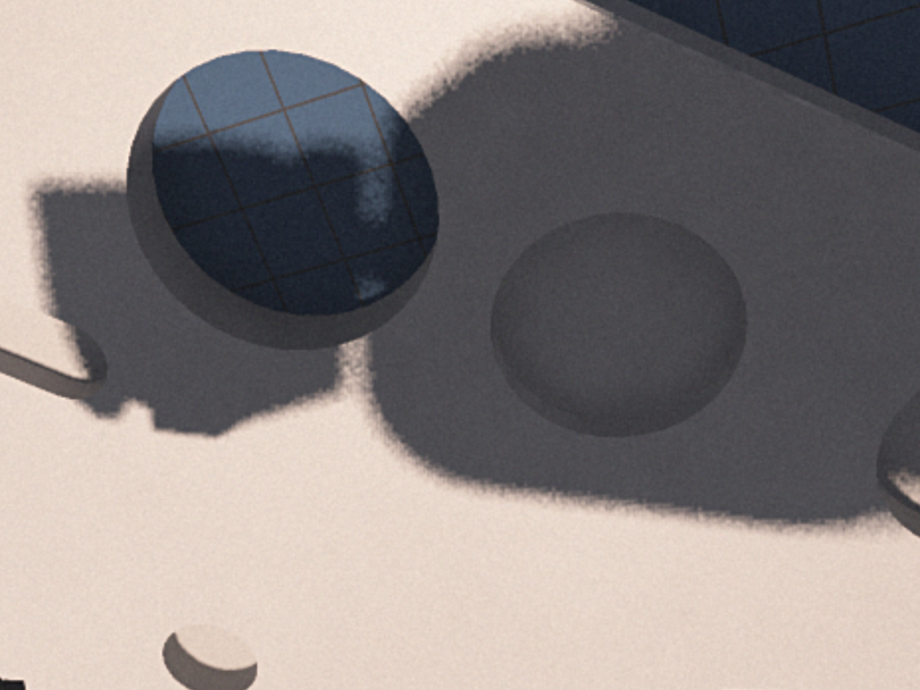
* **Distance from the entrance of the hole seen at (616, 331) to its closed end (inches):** 0.2
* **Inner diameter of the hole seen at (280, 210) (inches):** 1.8
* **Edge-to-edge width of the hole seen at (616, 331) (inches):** 1.4
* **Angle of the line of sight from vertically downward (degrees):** 29
